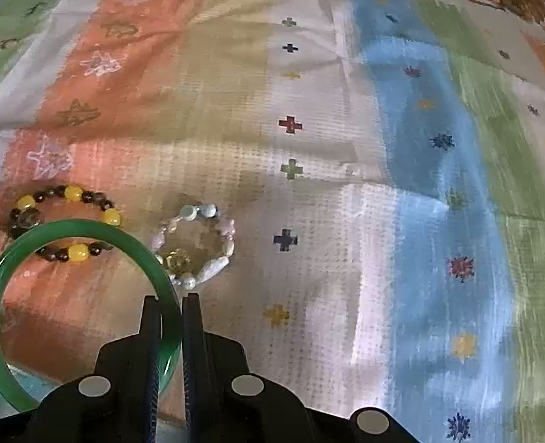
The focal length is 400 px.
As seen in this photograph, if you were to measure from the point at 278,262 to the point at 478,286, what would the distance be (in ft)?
0.522

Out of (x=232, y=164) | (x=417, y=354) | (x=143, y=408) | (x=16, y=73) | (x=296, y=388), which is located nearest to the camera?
(x=143, y=408)

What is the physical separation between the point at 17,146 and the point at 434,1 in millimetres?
606

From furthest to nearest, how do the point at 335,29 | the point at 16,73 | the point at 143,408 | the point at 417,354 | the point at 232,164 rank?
the point at 335,29
the point at 16,73
the point at 232,164
the point at 417,354
the point at 143,408

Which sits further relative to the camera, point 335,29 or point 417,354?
point 335,29

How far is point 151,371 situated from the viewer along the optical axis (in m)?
0.084

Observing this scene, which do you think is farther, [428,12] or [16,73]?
[428,12]

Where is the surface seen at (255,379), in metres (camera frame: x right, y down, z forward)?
(-0.002, 0.034, 0.082)

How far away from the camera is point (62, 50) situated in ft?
1.178

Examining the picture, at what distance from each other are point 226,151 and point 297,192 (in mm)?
61

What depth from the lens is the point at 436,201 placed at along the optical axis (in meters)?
0.306

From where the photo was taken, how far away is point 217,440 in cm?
6.8

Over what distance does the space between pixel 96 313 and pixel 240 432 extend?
7.69 inches

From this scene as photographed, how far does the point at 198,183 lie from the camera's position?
29.3 cm

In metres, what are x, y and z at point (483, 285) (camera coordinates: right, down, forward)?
(0.167, 0.048, 0.278)

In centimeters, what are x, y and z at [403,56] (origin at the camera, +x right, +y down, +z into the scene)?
(15.9, -18.3, 41.7)

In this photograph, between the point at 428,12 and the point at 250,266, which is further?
the point at 428,12

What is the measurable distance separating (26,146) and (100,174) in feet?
0.243

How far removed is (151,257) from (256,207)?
6.54 inches

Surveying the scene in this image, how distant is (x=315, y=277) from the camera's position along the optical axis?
0.867 ft

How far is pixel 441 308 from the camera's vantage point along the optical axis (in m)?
0.266

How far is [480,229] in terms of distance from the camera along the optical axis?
0.301 metres

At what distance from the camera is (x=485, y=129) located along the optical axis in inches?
14.91
